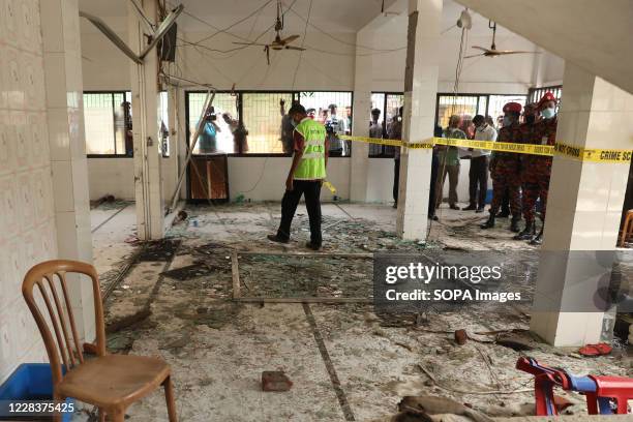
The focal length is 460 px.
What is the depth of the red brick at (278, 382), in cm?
267.4
